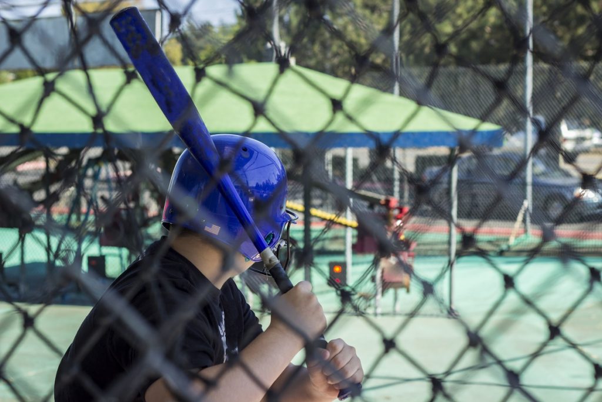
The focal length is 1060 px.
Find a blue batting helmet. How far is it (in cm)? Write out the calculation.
Location: (248, 184)
Endpoints: (166, 200), (286, 189)
Span in pixels = sqrt((286 - 166)^2 + (200 - 189)^2) = 121 px
Physical span: about 22.7 cm
Distance from the camera = focal length * physical span / span in pixels = 1060 * 22.7 / 121 = 198.9 cm
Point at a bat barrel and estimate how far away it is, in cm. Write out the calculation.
Location: (176, 106)
Endpoints: (120, 10), (263, 249)
Span in pixels = sqrt((263 - 120)^2 + (249 - 10)^2) = 279 px
Physical span: about 46.5 cm
Distance from the camera = focal length * physical span / span in pixels = 1060 * 46.5 / 279 = 176.7 cm
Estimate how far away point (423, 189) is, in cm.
184.8
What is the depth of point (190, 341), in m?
1.898
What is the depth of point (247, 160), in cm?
199.6
